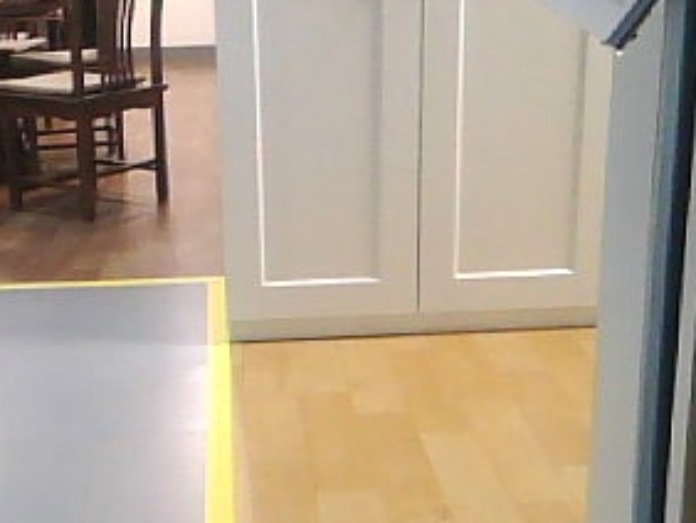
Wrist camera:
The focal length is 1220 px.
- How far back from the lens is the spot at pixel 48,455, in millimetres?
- Approx. 2390 mm
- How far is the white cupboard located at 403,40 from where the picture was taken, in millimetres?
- Approx. 2778 mm
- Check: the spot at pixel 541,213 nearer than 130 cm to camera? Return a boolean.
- False
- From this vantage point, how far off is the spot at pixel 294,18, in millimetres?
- Approx. 2742 mm
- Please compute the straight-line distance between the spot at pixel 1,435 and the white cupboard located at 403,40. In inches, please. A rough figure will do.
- Approx. 49 in
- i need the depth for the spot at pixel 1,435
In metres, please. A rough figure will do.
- Approx. 2.46 m
